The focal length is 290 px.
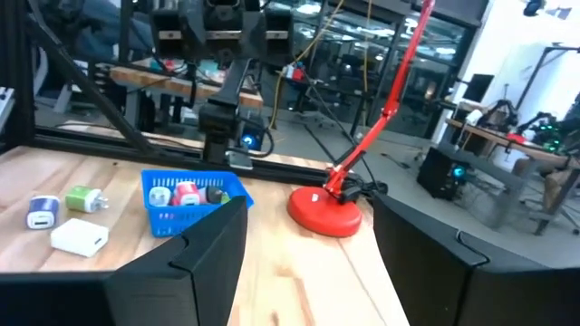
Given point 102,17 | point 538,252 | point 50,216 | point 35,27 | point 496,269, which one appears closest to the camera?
point 496,269

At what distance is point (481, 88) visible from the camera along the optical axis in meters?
3.63

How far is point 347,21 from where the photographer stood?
456.5 cm

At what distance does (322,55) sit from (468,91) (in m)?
2.13

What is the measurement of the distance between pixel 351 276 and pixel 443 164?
126.42 inches

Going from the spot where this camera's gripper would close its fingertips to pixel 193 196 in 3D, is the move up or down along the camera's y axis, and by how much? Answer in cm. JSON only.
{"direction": "down", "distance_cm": 3.2}

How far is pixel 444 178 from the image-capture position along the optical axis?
3.17 metres

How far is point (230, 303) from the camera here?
0.282 feet

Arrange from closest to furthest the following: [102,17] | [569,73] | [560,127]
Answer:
[102,17], [560,127], [569,73]

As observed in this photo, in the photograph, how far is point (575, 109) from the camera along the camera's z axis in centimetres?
313.4

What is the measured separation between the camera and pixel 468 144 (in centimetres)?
355.6

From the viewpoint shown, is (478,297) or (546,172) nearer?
(478,297)

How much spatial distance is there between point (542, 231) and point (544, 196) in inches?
14.10

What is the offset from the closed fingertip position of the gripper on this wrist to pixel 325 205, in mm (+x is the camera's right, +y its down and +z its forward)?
(63, 68, 464)

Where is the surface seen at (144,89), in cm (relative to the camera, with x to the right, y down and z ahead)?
(-72.6, -36.2, 149.2)

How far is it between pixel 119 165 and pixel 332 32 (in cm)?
458.2

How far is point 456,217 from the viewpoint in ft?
9.37

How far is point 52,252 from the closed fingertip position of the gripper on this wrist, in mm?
382

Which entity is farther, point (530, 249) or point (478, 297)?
point (530, 249)

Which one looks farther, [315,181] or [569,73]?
[569,73]

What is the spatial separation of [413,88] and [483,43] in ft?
3.78

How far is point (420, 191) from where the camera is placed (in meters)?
3.30

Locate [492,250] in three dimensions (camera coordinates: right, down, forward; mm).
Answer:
(45, 20, 65)

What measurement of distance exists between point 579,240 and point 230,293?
4322mm

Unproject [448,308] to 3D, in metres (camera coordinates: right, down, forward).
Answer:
(0.036, 0.033, 0.066)

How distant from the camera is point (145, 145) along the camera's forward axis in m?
0.60

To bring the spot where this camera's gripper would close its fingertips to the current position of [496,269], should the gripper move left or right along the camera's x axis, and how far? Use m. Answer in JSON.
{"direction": "right", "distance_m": 0.030}
